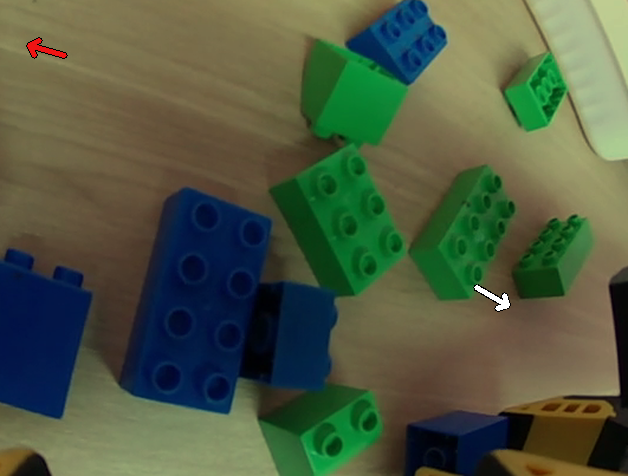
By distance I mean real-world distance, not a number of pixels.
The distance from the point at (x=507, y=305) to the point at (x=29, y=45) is 26 cm.
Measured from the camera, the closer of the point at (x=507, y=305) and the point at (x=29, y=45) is the point at (x=29, y=45).
